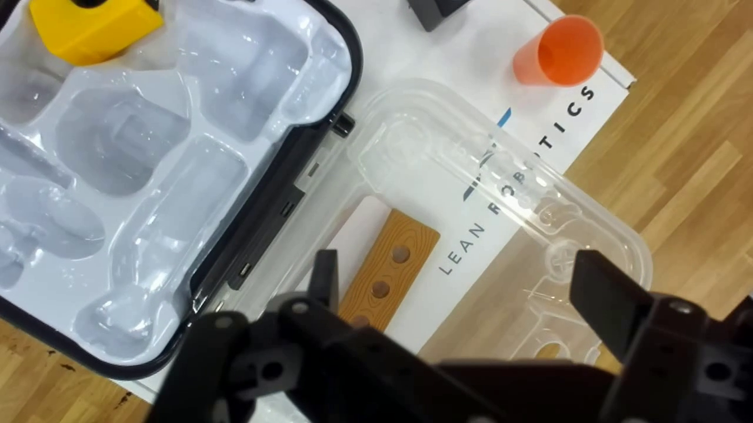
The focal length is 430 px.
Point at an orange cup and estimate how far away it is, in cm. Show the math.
Position in the image: (557, 59)
Edges: (540, 33), (582, 82)
Apparent size = √((582 − 540)² + (82 − 33)²) = 65 px
Actual size ≈ 4.0 cm
Depth = focal length × actual size ÷ apparent size = 430 × 4.0 ÷ 65 = 26.5 cm
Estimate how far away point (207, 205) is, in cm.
27.7
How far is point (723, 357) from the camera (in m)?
0.112
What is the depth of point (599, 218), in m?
0.296
